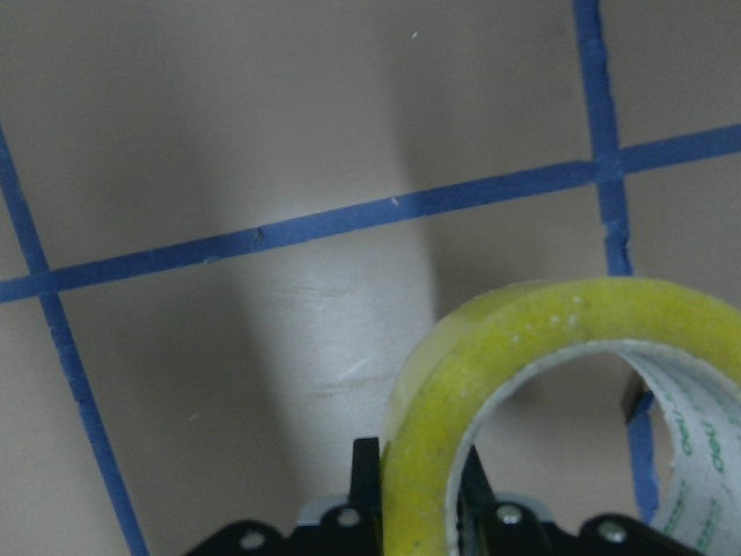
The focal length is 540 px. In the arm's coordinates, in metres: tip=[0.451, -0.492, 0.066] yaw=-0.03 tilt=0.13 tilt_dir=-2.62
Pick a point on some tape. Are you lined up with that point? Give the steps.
Tape: pixel (675, 333)
Spot straight below the gripper: (412, 473)
Gap right in the image ≈ 0.064 m
Gap up in the image ≈ 0.050 m
Image right, in the arm's axes = (cos(yaw), sin(yaw)) = (cos(-0.03), sin(-0.03)) = (1.000, -0.030)
Image up, in the arm's axes = (-sin(yaw), cos(yaw)) = (0.030, 1.000)
Move = gap right × image right + gap up × image up = 0.064 × (1.000, -0.030) + 0.050 × (0.030, 1.000) = (0.066, 0.048) m
Target = tip + move = (0.451, -0.492) + (0.066, 0.048) = (0.517, -0.444) m
Length of the move = √(0.066² + 0.048²) = 0.082 m
Lined up (within 0.02 m)? 0.082 ≥ 0.02, so no
